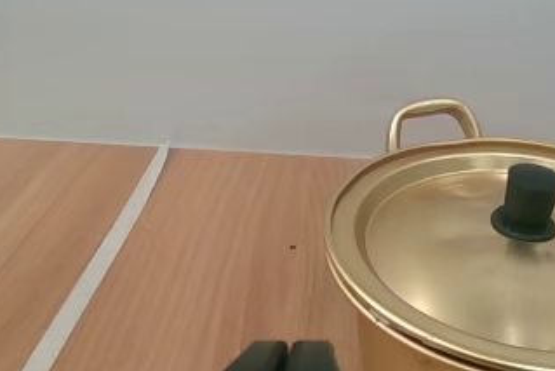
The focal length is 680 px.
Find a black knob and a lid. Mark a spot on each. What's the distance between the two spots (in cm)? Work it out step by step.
Black knob: pixel (522, 220), depth ≈ 27.2 cm
Lid: pixel (522, 256), depth ≈ 26.5 cm
Difference across the image ≈ 1.4 cm
Depth difference = 27.2 - 26.5 = 0.7 cm
Total distance = √(difference across the image² + depth difference²) = √(1.4² + 0.7²) = 1.6 cm
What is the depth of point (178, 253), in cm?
38.4
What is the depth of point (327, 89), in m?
0.469
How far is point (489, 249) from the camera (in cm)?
26.9
